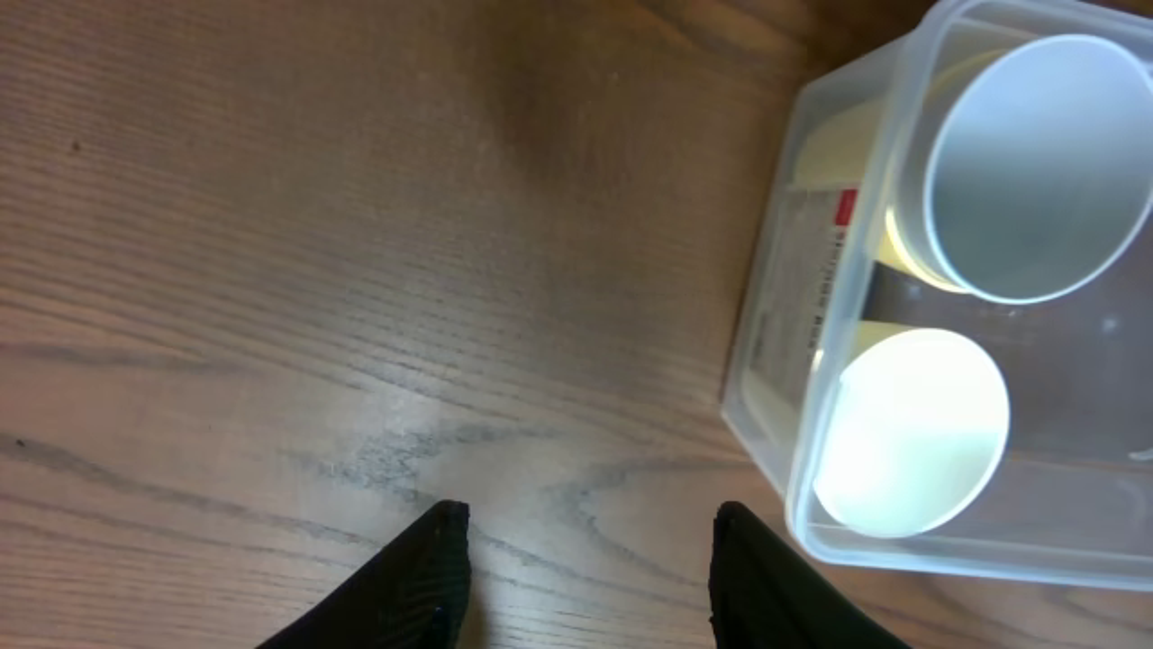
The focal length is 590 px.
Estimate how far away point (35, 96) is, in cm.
21.8
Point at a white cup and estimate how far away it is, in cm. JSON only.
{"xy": [919, 424], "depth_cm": 20.6}
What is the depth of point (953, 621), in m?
0.349
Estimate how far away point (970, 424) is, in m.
0.207
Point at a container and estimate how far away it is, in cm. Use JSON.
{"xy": [1054, 529], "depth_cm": 34.4}
